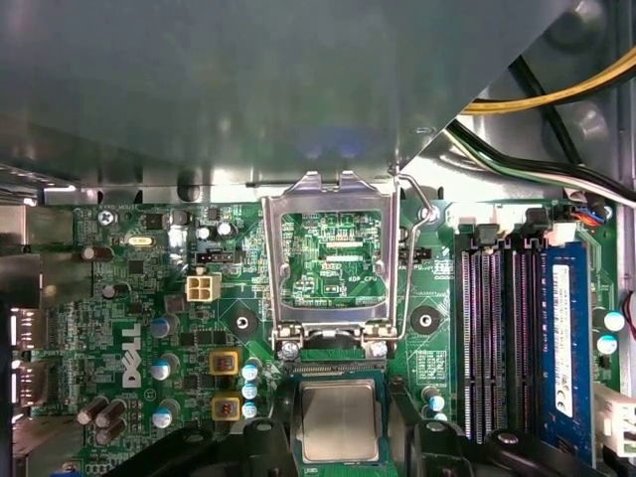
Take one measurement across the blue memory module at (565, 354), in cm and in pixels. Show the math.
Physical size ≈ 7.1 cm
Opposite edges: (563, 246), (568, 445)
Size in pixels = sqrt((568 - 563)^2 + (445 - 246)^2) = 199 px
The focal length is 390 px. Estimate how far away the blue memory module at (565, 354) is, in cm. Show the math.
Depth = focal length * physical size / size in pixels = 390 * 7.1 / 199 = 13.9 cm
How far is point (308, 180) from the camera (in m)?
0.135
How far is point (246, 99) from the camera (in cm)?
7.4
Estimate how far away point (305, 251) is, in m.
0.162
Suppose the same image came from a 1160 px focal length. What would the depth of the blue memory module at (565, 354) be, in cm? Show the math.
Depth = focal length * physical size / size in pixels = 1160 * 7.1 / 199 = 41.4 cm
